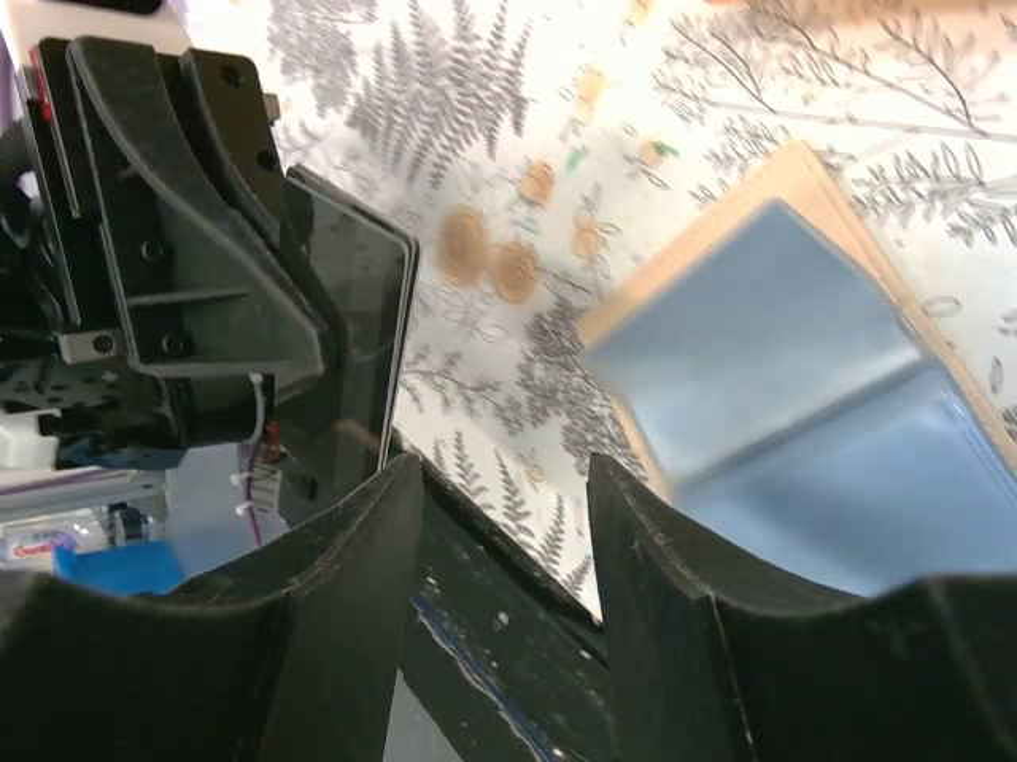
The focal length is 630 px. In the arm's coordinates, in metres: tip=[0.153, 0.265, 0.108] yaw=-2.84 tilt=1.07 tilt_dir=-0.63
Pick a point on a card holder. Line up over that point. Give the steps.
Card holder: pixel (806, 427)
Going straight down, the gripper lands at: (700, 432)
Error right in the picture ≈ 0.035 m
Error up in the picture ≈ 0.006 m
Picture right, in the arm's axes = (cos(yaw), sin(yaw)) = (cos(-2.84), sin(-2.84)) = (-0.955, -0.297)
Picture up, in the arm's axes = (-sin(yaw), cos(yaw)) = (0.297, -0.955)
Move = error right × picture right + error up × picture up = 0.035 × (-0.955, -0.297) + 0.006 × (0.297, -0.955) = (-0.032, -0.016) m
New position = tip + move = (0.153, 0.265) + (-0.032, -0.016) = (0.121, 0.249) m
Length of the move = √((-0.032)² + (-0.016)²) = 0.036 m
Lined up before the move (within 0.02 m)? 0.036 ≥ 0.02, so no
